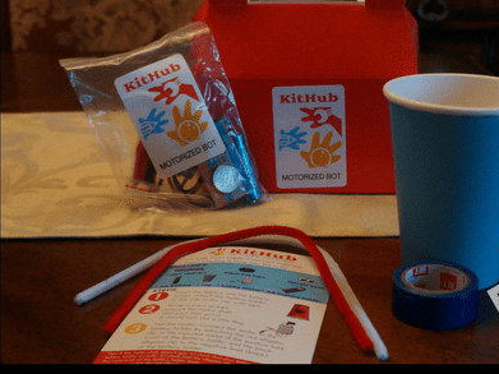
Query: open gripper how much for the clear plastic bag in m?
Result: 0.097 m
